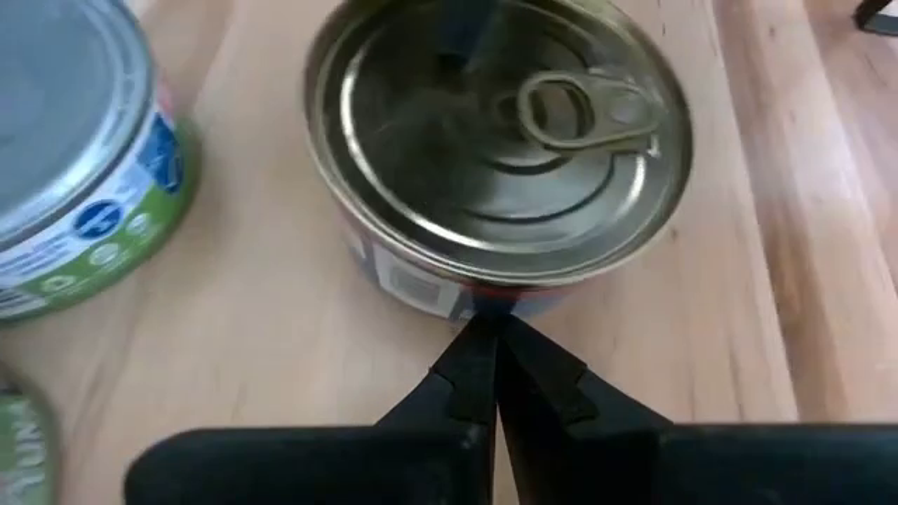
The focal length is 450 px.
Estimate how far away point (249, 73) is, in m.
0.148
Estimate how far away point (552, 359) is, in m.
0.078
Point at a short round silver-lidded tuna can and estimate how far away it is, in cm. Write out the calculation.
Position in the image: (503, 159)
Edge pixels: (317, 159), (691, 159)
Size in the image = 691 - 317 = 374 px
True size: about 7.8 cm
Distance from the camera = focal length * true size / size in the image = 450 * 7.8 / 374 = 9.4 cm
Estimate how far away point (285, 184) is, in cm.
13.4
